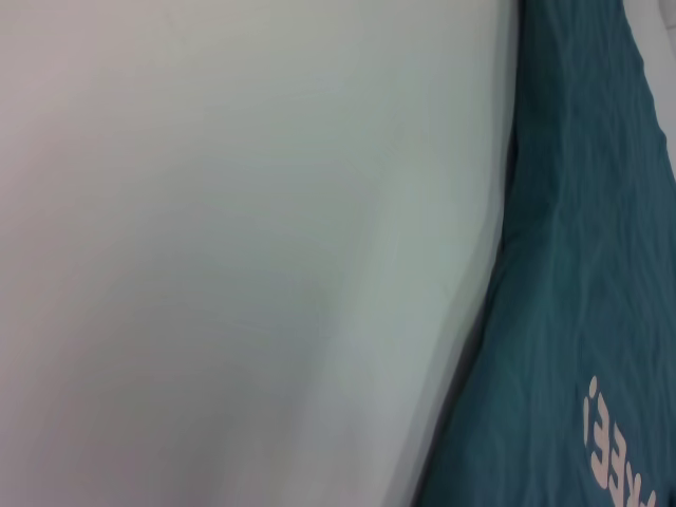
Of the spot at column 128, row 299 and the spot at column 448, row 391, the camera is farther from the spot at column 448, row 391.
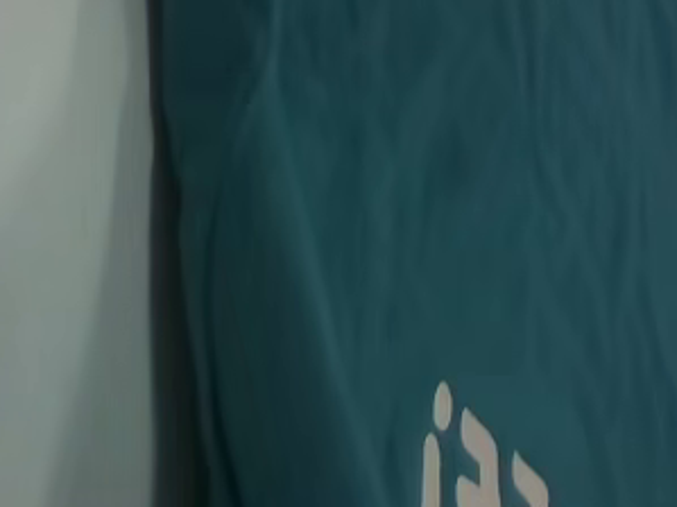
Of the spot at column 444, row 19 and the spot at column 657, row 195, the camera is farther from the spot at column 657, row 195.
